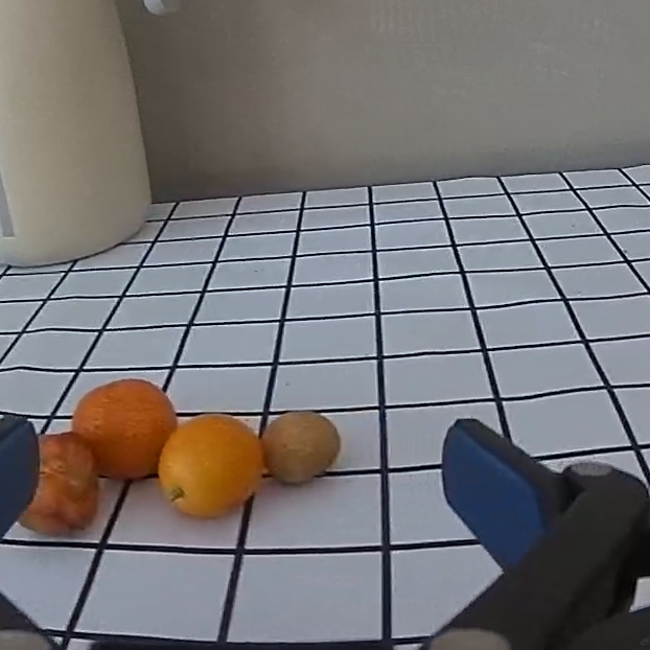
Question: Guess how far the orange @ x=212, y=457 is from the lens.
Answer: 24.9 centimetres.

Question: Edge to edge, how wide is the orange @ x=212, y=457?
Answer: 3.6 centimetres.

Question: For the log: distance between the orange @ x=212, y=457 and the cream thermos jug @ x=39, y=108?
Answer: 28.5 centimetres.

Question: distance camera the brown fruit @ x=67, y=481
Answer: 24.8 centimetres.

